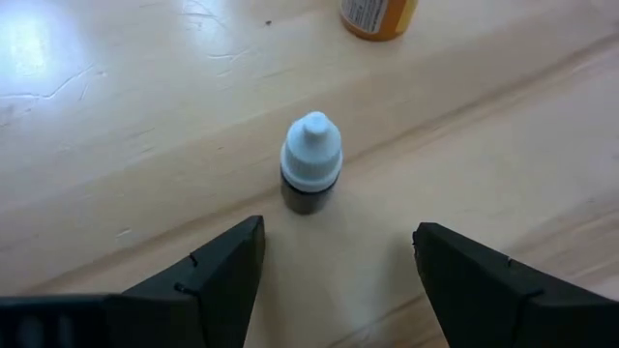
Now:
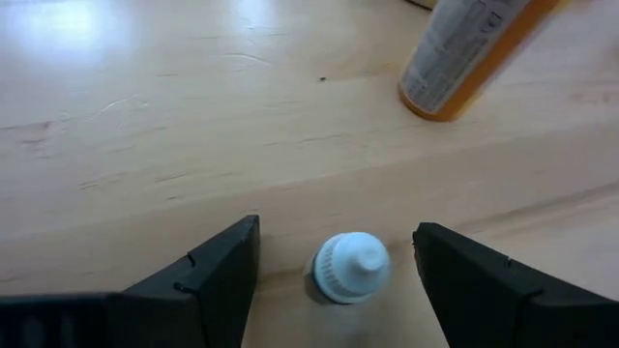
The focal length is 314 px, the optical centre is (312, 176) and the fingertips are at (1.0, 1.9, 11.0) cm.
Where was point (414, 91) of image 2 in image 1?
[354, 14]
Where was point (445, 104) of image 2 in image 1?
[383, 20]
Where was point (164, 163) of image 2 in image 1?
[132, 122]
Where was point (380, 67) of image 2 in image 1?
[320, 1]
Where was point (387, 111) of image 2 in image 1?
[333, 40]
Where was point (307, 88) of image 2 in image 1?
[254, 34]
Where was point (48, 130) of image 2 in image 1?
[14, 113]
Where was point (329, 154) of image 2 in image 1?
[284, 87]
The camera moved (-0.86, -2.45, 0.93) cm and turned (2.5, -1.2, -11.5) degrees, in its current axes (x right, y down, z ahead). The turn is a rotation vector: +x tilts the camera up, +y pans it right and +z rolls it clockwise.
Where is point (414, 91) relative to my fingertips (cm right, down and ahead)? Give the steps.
In image 1: (354, 14)
Lens distortion: small
With the camera's turn undone = (354, 14) rotated by (-2.5, 1.2, 11.5) degrees = (389, 42)
Parallax in y = 42 − 91 = -49 px
Pixels from centre = 42 − 176 = -134 px
Depth = (focal length × move down − pixels from centre × move ahead) ÷ parallax = (314 × (-2.45) − (-134) × 0.93) ÷ (-49) = (-769.3 − (-124.62)) ÷ (-49) = -644.68 ÷ (-49) = 13.2 cm
Right of the camera = (x − centre x) × depth ÷ focal length = (414 − 312) × 13.2 ÷ 314 = 4.3 cm
Down from the camera = (y − centre y) × depth ÷ focal length = (91 − 176) × 13.2 ÷ 314 = -3.6 cm
From the fingertips = (right, down, depth) − fingertips = (4.3, -3.6, 13.2) − (1.0, 1.9, 11.0) = (3.3, -5.5, 2.2) cm
Between the fingers? no
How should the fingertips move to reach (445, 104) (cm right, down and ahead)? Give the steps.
In image 1: (383, 20)
Lens distortion: small
With the camera's turn undone = (383, 20) rotated by (-2.5, 1.2, 11.5) degrees = (416, 53)
Parallax in y = 53 − 104 = -51 px
Pixels from centre = 53 − 176 = -123 px
Depth = (focal length × move down − pixels from centre × move ahead) ÷ parallax = (314 × (-2.45) − (-123) × 0.93) ÷ (-51) = (-769.3 − (-114.39)) ÷ (-51) = -654.91 ÷ (-51) = 12.8 cm
Right of the camera = (x − centre x) × depth ÷ focal length = (445 − 312) × 12.8 ÷ 314 = 5.4 cm
Down from the camera = (y − centre y) × depth ÷ focal length = (104 − 176) × 12.8 ÷ 314 = -2.9 cm
From the fingertips = (right, down, depth) − fingertips = (5.4, -2.9, 12.8) − (1.0, 1.9, 11.0) = (4.4, -4.8, 1.8) cm
Between the fingers? no
